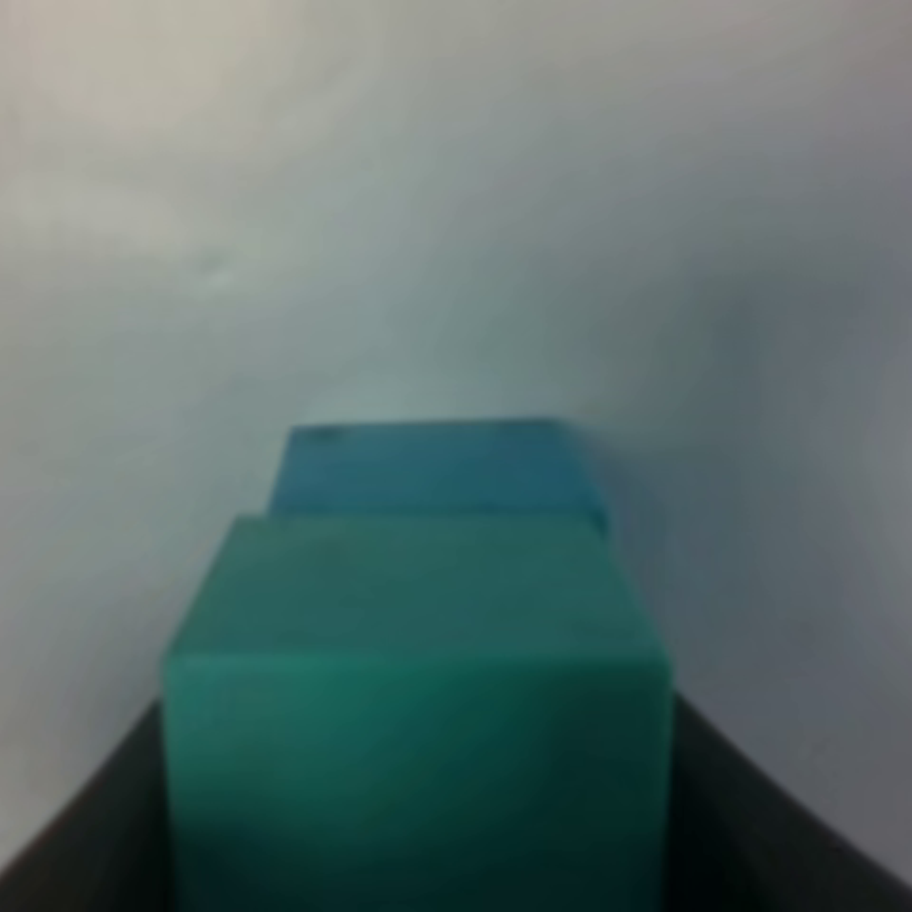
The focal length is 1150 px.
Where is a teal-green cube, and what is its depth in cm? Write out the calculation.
Location: (418, 707)
Edge pixels: (166, 714), (669, 714)
Span in the image = 669 - 166 = 503 px
Real span ≈ 4.4 cm
Distance = focal length * real span / span in the image = 1150 * 4.4 / 503 = 10.1 cm
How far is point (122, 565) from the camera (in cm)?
18.5
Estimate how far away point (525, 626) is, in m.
0.106
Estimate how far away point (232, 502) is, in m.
0.185
